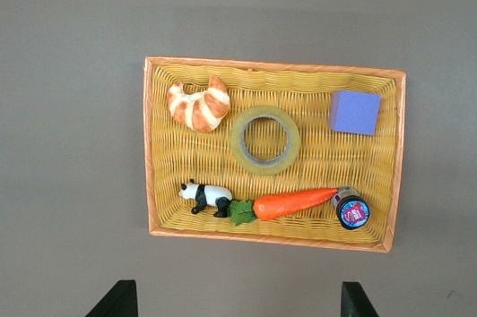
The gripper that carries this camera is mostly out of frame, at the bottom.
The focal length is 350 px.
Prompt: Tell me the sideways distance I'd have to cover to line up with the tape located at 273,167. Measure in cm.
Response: The lateral shift required before the jaws line up with the tape located at 273,167 is 2.9 centimeters to the right.

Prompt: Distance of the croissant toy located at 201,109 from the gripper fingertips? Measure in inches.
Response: The croissant toy located at 201,109 is located 16.6 inches from the end effector's fingertips.

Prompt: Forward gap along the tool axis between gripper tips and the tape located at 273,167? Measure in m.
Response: Only counting the approach direction, the tape located at 273,167 is forward of the fingertip plane by 0.416 meters.

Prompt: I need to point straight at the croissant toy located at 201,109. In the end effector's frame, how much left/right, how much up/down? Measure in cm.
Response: The alignment correction needed for the croissant toy located at 201,109 in the gripper's own frame is 8.4 centimeters to the left and 12.5 centimeters up.

